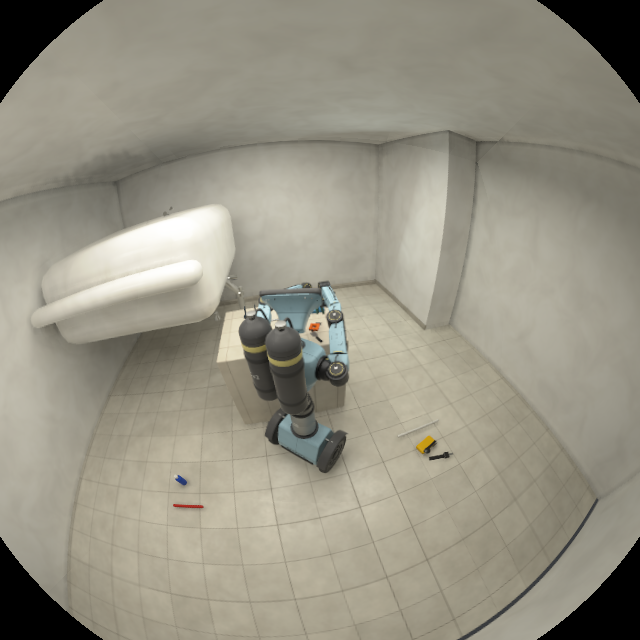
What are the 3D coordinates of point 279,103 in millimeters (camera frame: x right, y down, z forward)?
(-326, -1740, 1278)

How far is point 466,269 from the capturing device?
2.606 meters

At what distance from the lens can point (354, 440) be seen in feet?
5.809

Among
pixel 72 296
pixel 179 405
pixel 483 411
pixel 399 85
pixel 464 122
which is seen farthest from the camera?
pixel 179 405

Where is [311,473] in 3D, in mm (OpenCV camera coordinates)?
(-66, 1186, 1530)

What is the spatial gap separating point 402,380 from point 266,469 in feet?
5.252

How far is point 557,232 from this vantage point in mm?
1217

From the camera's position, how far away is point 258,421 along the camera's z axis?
1.922m

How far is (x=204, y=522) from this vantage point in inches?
43.40

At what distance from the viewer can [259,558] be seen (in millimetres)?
927

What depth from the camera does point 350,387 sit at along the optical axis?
2281 millimetres

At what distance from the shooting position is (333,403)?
6.607ft

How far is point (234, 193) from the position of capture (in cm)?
301.3

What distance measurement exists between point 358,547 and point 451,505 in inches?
29.67

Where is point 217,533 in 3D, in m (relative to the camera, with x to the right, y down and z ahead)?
(-0.732, 1.525, 1.047)

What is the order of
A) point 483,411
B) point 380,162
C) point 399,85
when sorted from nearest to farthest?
point 399,85 < point 483,411 < point 380,162

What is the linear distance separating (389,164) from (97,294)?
3918mm

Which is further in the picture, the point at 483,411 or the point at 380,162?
the point at 380,162

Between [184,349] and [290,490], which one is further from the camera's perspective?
[184,349]

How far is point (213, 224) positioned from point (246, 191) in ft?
5.450

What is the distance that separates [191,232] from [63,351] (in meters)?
2.053

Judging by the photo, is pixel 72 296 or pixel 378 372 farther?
pixel 378 372

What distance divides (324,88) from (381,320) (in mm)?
2895
